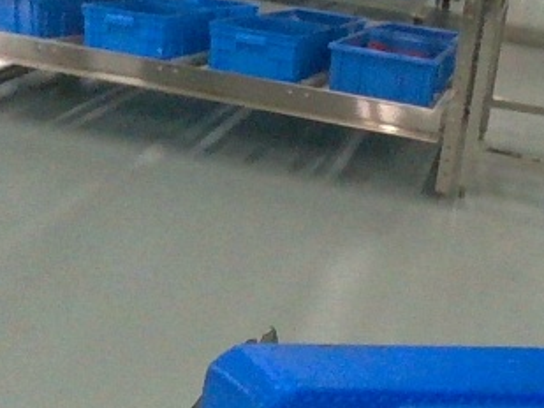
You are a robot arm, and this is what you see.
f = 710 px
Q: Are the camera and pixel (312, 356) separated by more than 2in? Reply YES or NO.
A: YES.
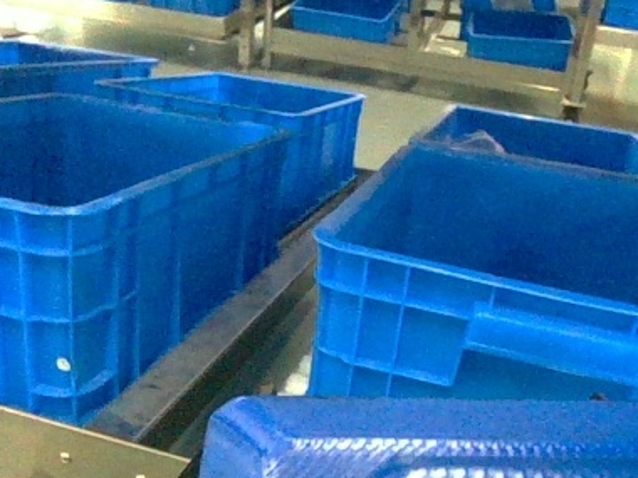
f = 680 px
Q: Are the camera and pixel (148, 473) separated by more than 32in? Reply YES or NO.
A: NO.
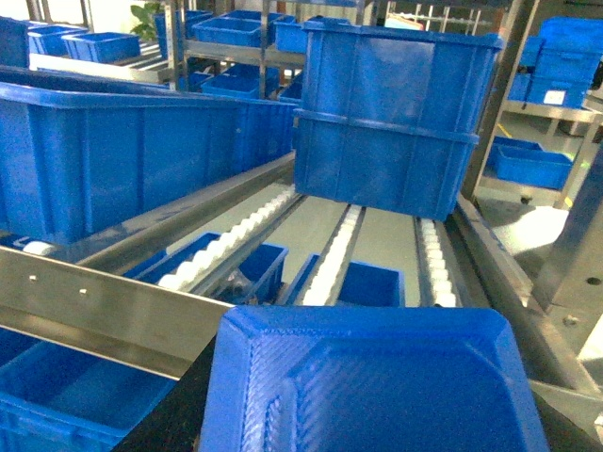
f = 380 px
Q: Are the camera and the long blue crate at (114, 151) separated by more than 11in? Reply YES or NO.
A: YES.
